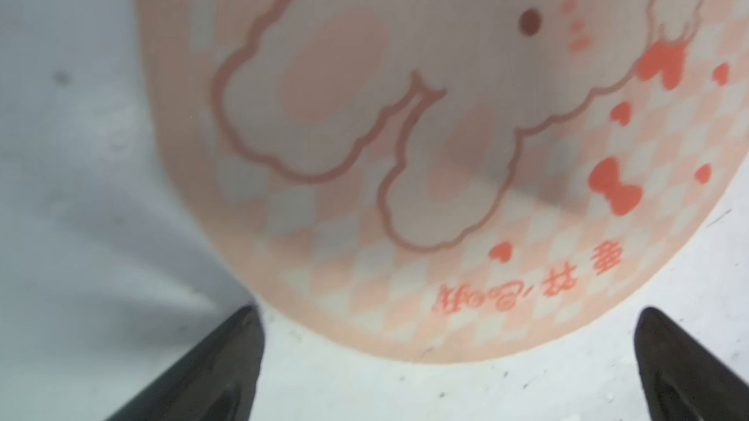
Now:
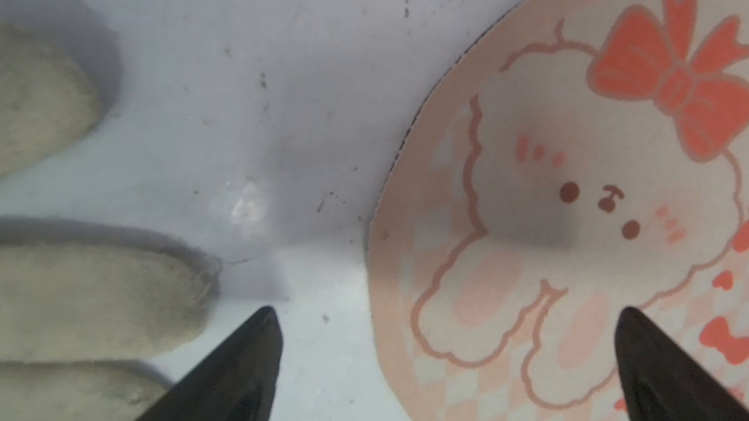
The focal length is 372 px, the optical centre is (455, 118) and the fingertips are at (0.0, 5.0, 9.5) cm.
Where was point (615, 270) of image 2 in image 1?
[506, 76]
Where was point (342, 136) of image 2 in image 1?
out of view
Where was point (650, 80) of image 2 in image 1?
out of view
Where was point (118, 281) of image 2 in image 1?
out of view
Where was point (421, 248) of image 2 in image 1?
out of view
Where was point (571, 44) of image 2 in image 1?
out of view
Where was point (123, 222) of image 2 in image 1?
out of view
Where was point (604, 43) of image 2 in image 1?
out of view
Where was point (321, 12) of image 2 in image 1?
out of view
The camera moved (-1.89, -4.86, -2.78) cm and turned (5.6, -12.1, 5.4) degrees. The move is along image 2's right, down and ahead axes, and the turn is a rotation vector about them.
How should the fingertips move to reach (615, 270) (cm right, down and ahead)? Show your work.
Match in image 1: (506, 76)
Lens distortion: small
Without the rotation = (506, 76) rotated by (-5.6, 12.1, -5.4) degrees = (586, 103)
Shift in y = 103 − 270 = -167 px
Pixels from centre = 103 − 118 = -15 px
Depth = (focal length × move down − pixels from centre × move ahead) ÷ shift = (372 × (-4.86) − (-15) × (-2.78)) ÷ (-167) = (-1807.92 − 41.7) ÷ (-167) = -1849.62 ÷ (-167) = 11.1 cm
Right of the camera ≈ 4.8 cm
Down from the camera ≈ 4.3 cm
From the fingertips = (right, down, depth) − fingertips = (4.8, 4.3, 11.1) − (0.0, 5.0, 9.5) = (4.8, -0.7, 1.6) cm
Between the fingers? no
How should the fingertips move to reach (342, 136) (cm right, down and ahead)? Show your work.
Match in image 1: out of view, so can't triangulate
Estimated depth ≈ 9.6 cm
Right of the camera = (x − centre x) × depth ÷ focal length = (342 − 455) × 9.6 ÷ 372 = -2.9 cm
Down from the camera = (y − centre y) × depth ÷ focal length = (136 − 118) × 9.6 ÷ 372 = 0.5 cm
From the fingertips = (right, down, depth) − fingertips = (-2.9, 0.5, 9.6) − (0.0, 5.0, 9.5) = (-2.9, -4.5, 0.1) cm
Between the fingers? no
